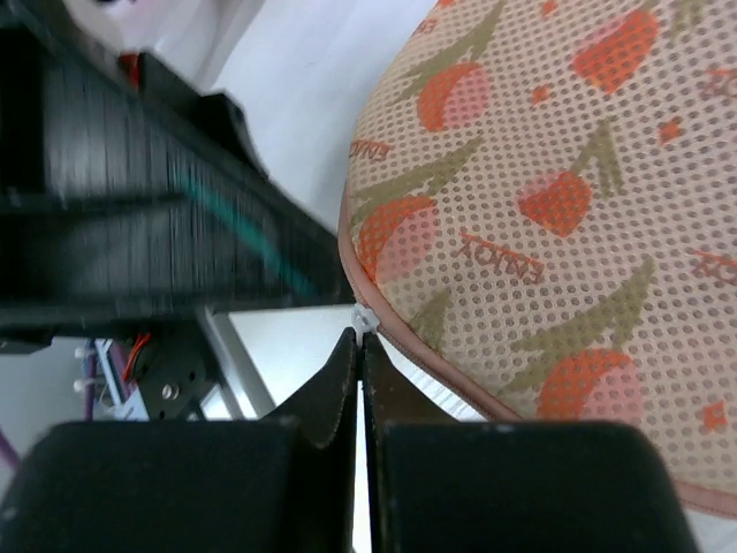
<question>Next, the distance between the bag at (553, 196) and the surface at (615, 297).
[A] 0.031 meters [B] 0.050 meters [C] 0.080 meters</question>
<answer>A</answer>
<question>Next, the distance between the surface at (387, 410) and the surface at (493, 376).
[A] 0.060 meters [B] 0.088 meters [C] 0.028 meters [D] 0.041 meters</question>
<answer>D</answer>
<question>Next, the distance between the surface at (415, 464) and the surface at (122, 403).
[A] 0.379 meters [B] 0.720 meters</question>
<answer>A</answer>
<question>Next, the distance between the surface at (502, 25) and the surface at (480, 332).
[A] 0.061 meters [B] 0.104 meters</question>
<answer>B</answer>
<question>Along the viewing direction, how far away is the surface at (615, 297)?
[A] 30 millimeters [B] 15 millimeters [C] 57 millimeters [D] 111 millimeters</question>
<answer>D</answer>
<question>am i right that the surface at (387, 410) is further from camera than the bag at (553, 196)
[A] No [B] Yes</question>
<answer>A</answer>
